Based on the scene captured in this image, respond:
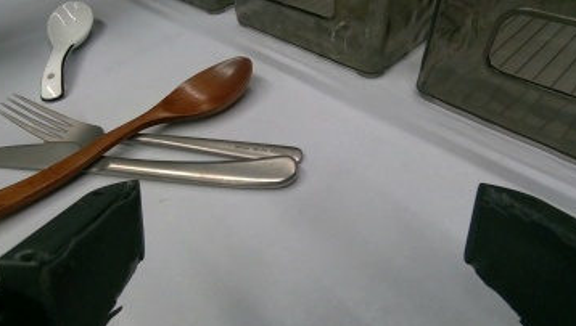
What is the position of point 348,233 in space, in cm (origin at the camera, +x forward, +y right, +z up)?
(15.9, 2.7, -3.2)

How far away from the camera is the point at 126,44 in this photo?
12.01 inches

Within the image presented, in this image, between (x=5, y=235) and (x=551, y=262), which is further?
(x=5, y=235)

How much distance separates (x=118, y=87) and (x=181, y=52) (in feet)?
0.196

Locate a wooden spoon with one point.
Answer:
(129,126)

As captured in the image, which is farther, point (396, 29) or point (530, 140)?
point (396, 29)

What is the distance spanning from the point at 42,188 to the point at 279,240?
0.131m

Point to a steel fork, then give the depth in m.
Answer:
[49,119], 0.230 m

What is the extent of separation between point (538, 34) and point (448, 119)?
0.366ft

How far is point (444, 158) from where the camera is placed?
0.605 feet

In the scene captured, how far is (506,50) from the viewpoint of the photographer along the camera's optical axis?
0.240 m

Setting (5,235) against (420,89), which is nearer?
(5,235)

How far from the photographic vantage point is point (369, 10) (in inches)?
8.22

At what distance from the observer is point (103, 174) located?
0.194m

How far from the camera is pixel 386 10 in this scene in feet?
0.680

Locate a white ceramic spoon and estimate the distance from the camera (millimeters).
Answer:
[63, 29], 309 millimeters

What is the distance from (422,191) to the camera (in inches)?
6.73

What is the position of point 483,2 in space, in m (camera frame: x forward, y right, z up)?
(0.165, 0.089, 0.074)

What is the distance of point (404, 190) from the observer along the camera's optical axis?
0.172m

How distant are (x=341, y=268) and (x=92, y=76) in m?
0.248
